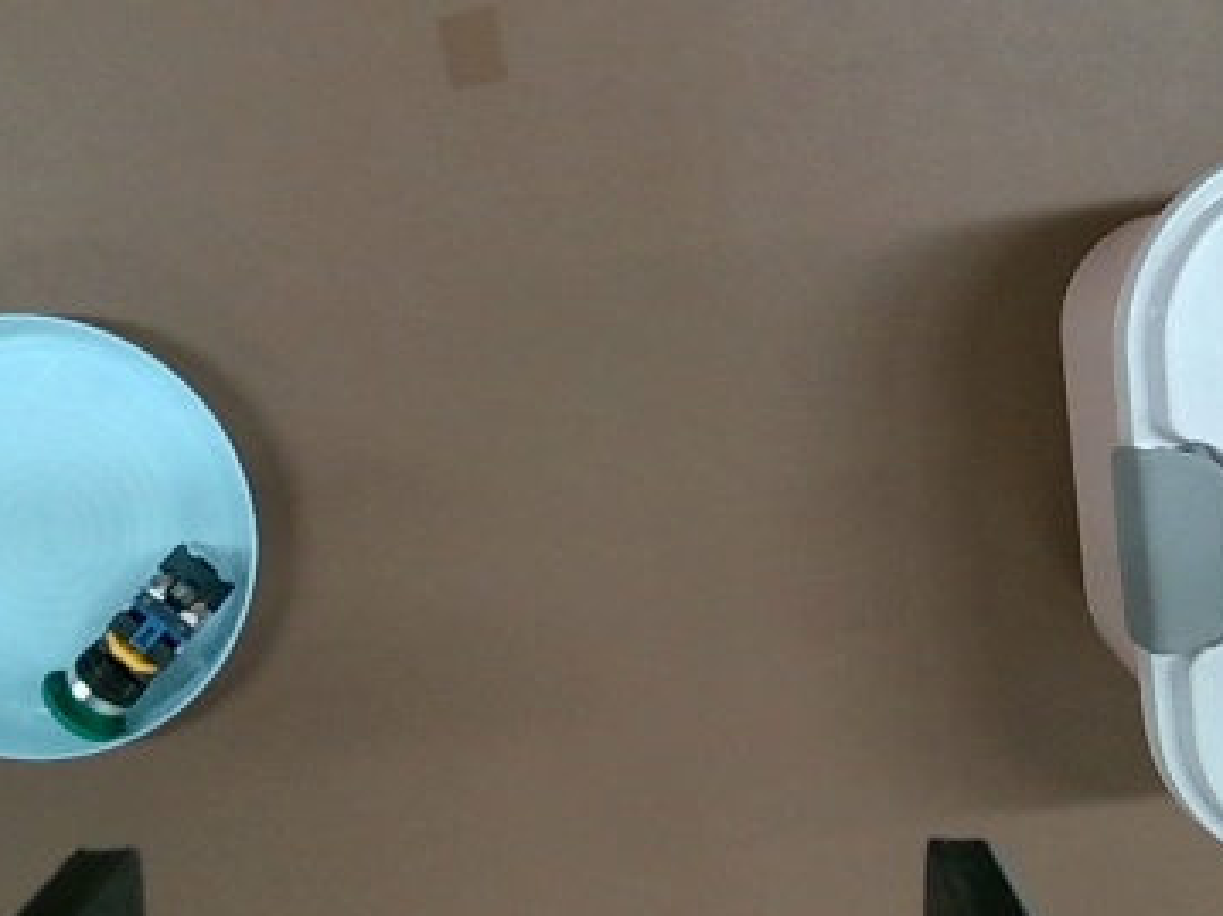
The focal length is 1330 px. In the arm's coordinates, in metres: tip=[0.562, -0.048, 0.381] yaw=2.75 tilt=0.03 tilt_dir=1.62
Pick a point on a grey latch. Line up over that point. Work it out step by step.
Grey latch: pixel (1180, 539)
Spot straight below the gripper: (589, 407)
Offset right in the image ≈ 0.182 m
Offset up in the image ≈ -0.021 m
Image right, in the arm's axes = (cos(yaw), sin(yaw)) = (cos(2.75), sin(2.75)) = (-0.924, 0.382)
Image up, in the arm's axes = (-sin(yaw), cos(yaw)) = (-0.382, -0.924)
Move = offset right × image right + offset up × image up = 0.182 × (-0.924, 0.382) + (-0.021) × (-0.382, -0.924) = (-0.160, 0.089) m
New position = tip + move = (0.562, -0.048) + (-0.160, 0.089) = (0.402, 0.041) m
Length of the move = √((-0.160)² + 0.089²) = 0.183 m
Lined up already (within 0.02 m)? 0.183 ≥ 0.02, so no
